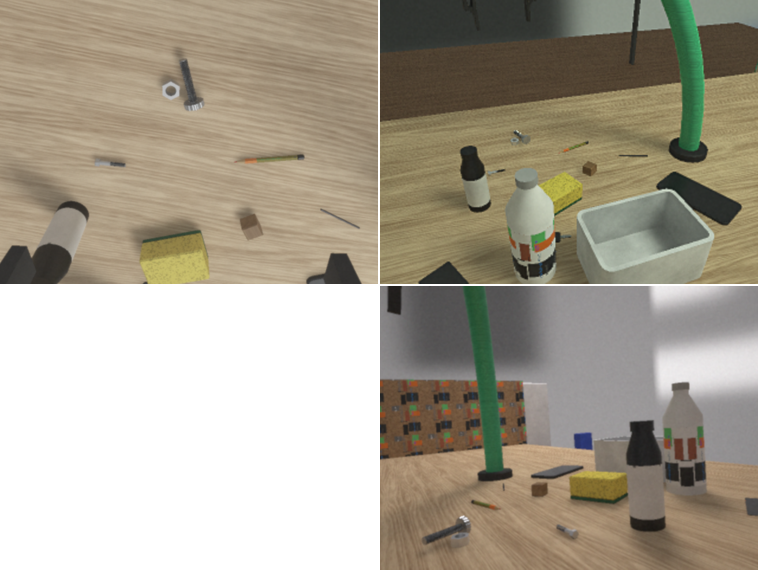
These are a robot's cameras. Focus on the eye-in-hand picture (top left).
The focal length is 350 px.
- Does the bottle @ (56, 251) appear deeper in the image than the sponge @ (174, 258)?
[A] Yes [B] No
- B
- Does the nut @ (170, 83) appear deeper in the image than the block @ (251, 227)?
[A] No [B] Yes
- A
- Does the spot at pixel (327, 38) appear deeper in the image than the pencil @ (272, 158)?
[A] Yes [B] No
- B
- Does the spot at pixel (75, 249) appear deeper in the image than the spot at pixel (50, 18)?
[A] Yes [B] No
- A
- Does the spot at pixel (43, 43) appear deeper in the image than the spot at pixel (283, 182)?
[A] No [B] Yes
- A
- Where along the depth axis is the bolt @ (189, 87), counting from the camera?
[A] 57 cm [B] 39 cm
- B
